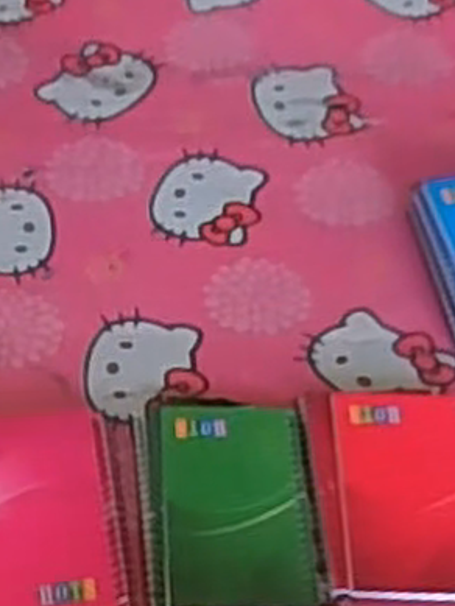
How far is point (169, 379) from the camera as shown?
71.1 centimetres

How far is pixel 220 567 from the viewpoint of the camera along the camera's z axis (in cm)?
62.2

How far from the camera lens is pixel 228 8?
956 millimetres

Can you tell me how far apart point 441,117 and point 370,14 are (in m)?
0.125

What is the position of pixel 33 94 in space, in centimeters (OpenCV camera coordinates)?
(-14.5, -15.5, 87.2)

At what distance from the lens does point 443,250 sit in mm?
755

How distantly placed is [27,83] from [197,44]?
0.138 m

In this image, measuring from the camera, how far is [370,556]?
2.084 ft

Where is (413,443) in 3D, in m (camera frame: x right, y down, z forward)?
(0.109, 0.083, 0.684)

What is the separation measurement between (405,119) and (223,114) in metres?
0.134

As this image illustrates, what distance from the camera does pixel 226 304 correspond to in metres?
0.753

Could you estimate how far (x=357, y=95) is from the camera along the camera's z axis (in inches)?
35.24

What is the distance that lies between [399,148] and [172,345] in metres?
0.249

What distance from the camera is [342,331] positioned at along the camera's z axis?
0.748 meters

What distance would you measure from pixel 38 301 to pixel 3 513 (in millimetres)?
171

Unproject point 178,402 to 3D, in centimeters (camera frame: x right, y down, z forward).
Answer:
(-3.0, 6.1, 69.9)

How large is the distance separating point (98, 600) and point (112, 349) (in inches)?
6.92

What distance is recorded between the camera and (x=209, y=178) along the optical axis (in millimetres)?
826
